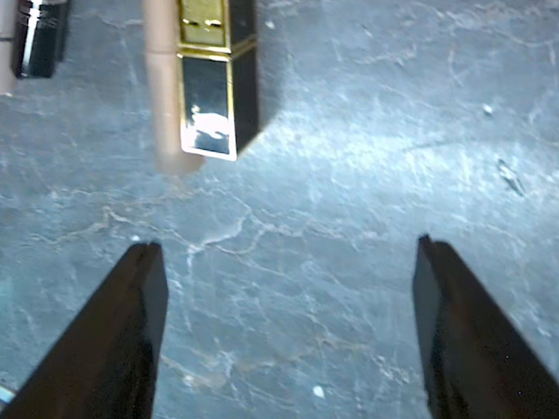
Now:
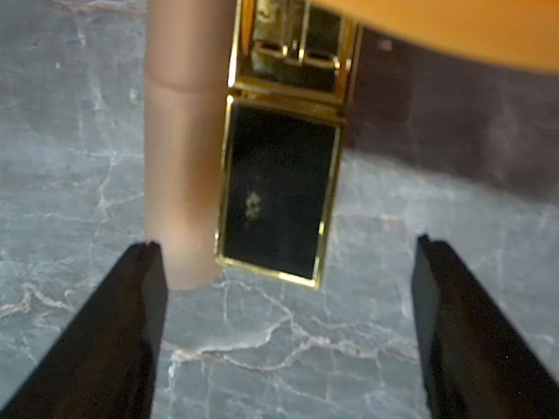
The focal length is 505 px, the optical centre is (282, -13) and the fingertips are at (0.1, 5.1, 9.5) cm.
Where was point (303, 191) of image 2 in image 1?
[218, 100]
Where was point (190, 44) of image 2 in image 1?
[163, 28]
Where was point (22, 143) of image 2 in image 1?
[98, 112]
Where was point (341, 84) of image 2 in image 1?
[224, 37]
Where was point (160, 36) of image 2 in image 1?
[149, 25]
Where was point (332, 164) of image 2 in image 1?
[229, 82]
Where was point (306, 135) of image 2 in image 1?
[214, 68]
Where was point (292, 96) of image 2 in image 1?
[206, 48]
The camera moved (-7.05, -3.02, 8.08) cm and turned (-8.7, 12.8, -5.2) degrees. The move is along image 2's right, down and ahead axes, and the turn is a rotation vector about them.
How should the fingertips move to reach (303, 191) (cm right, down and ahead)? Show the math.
In image 1: (218, 100)
Lens distortion: small
Corrected for the turn = (218, 100) rotated by (8.7, -12.8, 5.2) degrees = (94, 14)
Disparity in x = 94 − 303 = -209 px
Pixels from centre = 94 − 282 = -188 px
Depth = (focal length × move right − pixels from centre × move ahead) ÷ disparity = (505 × (-7.05) − (-188) × 8.08) ÷ (-209) = (-3560.25 − (-1519.04)) ÷ (-209) = -2041.21 ÷ (-209) = 9.8 cm
Right of the camera ≈ 0.4 cm
Down from the camera ≈ 3.7 cm
From the fingertips = (right, down, depth) − fingertips = (0.4, 3.7, 9.8) − (0.1, 5.1, 9.5) = (0.3, -1.4, 0.3) cm
Would closing now pinch that exact spot? maybe
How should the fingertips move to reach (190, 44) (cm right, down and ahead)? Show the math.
In image 1: (163, 28)
Lens distortion: small
Corrected for the turn = (163, 28) rotated by (8.7, -12.8, 5.2) degrees = (35, -66)
Disparity in x = 35 − 190 = -155 px
Pixels from centre = 35 − 282 = -247 px
Depth = (focal length × move right − pixels from centre × move ahead) ÷ disparity = (505 × (-7.05) − (-247) × 8.08) ÷ (-155) = (-3560.25 − (-1995.76)) ÷ (-155) = -1564.49 ÷ (-155) = 10.1 cm
Right of the camera = (x − centre x) × depth ÷ focal length = (190 − 282) × 10.1 ÷ 505 = -1.8 cm
Down from the camera = (y − centre y) × depth ÷ focal length = (44 − (-13)) × 10.1 ÷ 505 = 1.1 cm
From the fingertips = (right, down, depth) − fingertips = (-1.8, 1.1, 10.1) − (0.1, 5.1, 9.5) = (-1.9, -4.0, 0.6) cm
Would closing now pinch that exact spot? no
